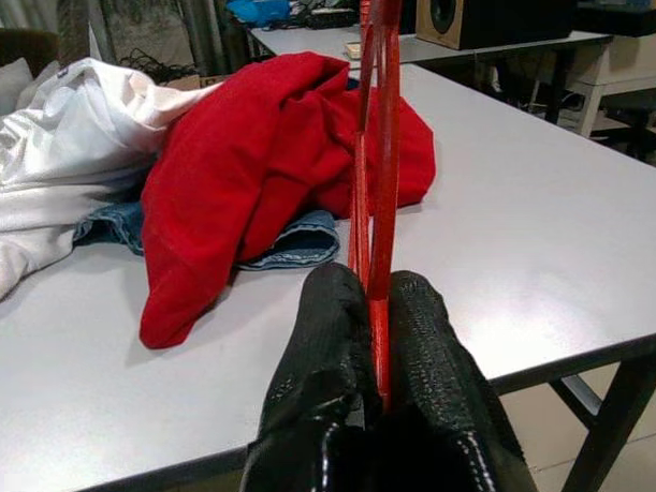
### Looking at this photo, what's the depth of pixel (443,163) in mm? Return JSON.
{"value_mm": 440}

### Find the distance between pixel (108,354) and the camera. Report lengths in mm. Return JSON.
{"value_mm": 245}

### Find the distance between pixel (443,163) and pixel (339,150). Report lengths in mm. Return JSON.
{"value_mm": 160}

